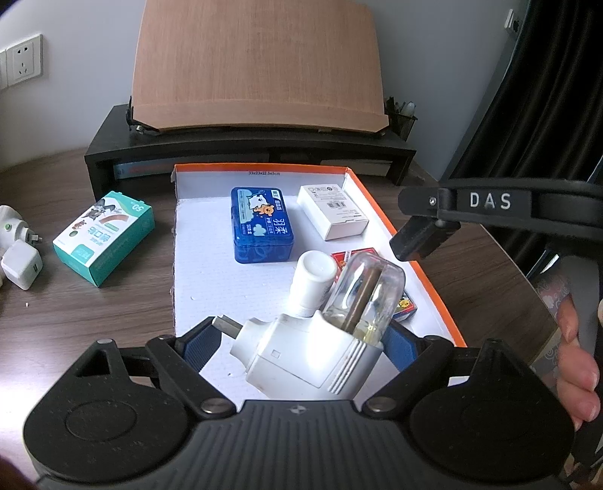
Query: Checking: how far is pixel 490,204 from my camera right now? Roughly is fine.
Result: The distance between the lens and pixel 490,204 is 87 millimeters.
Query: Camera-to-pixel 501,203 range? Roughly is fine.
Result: The camera depth at pixel 501,203 is 82 millimeters.
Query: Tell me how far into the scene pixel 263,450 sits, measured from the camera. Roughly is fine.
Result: By my estimate, pixel 263,450 is 46 millimeters from the camera.
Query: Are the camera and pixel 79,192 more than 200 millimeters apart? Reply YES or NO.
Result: YES.
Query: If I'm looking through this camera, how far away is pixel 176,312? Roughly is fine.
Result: By my estimate, pixel 176,312 is 226 millimeters from the camera.
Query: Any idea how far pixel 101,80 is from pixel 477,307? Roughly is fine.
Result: The straight-line distance between pixel 101,80 and pixel 477,307 is 687 millimeters.
